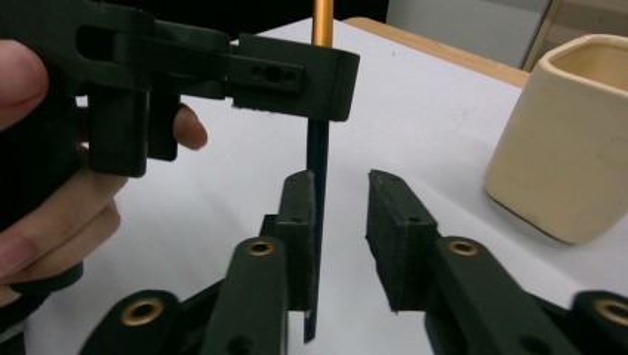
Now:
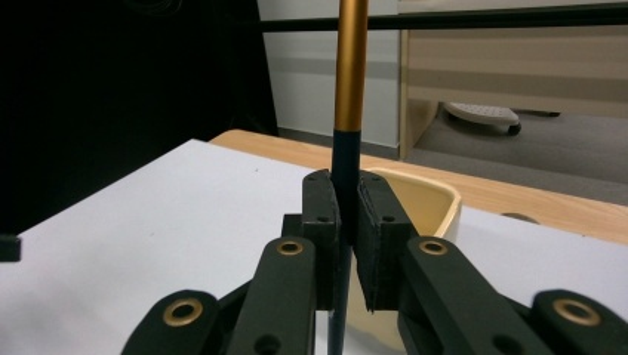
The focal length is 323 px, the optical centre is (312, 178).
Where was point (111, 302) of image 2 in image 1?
[254, 130]
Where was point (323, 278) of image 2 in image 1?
on the gripper
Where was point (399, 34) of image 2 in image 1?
out of view
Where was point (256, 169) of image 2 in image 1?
[394, 54]
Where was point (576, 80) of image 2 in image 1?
out of view
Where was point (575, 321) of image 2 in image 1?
on the gripper
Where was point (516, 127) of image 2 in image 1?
out of view
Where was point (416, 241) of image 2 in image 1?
on the gripper
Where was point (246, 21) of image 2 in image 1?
out of view
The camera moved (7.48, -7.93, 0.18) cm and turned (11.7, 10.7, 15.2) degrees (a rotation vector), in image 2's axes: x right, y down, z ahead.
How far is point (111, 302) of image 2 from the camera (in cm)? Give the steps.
Same point in image 1: (254, 130)
Lens distortion: small
With the camera's turn undone = (254, 130) rotated by (-11.7, -10.7, -15.2) degrees = (187, 221)
Parallax in y = 221 - 302 = -81 px
Pixels from centre = 221 - 178 = 43 px
Depth = (focal length * move down - pixels from centre * move ahead) / parallax = (323 * (-7.93) - 43 * 0.18) / (-81) = (-2561.39 - 7.74) / (-81) = -2569.13 / (-81) = 31.7 cm
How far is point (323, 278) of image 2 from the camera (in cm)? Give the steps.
Same point in image 1: it moves with the camera, so can't triangulate
Depth ~ 7.2 cm
